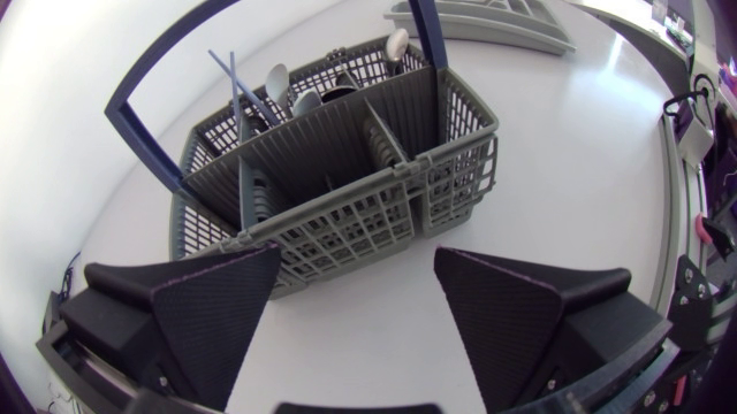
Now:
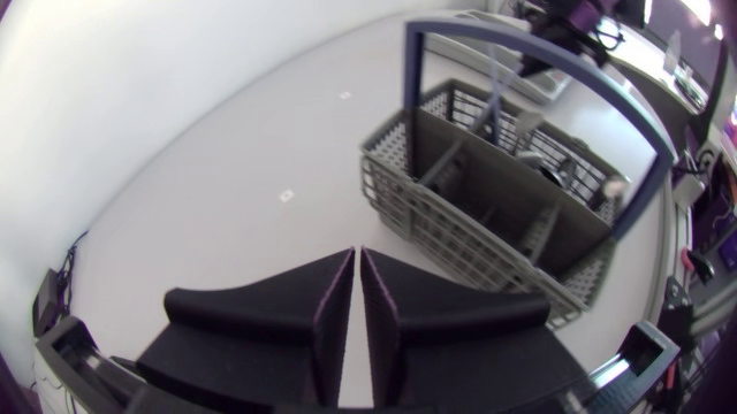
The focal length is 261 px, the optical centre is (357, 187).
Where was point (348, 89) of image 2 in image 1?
hidden
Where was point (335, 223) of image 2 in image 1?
hidden
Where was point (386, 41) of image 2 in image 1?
[335, 24]
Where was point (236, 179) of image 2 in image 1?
hidden
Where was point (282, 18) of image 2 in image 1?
[229, 21]
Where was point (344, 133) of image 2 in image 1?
hidden
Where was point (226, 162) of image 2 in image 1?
hidden
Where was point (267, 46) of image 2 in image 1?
[218, 50]
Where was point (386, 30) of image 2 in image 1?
[338, 13]
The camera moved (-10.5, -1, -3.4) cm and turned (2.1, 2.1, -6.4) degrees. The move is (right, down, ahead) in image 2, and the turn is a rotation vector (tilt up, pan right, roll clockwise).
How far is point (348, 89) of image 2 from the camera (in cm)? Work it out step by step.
Same point in image 1: hidden, so can't triangulate
Depth ≈ 48.7 cm
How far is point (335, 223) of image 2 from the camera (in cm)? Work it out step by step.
Same point in image 1: hidden, so can't triangulate
Depth ≈ 31.3 cm
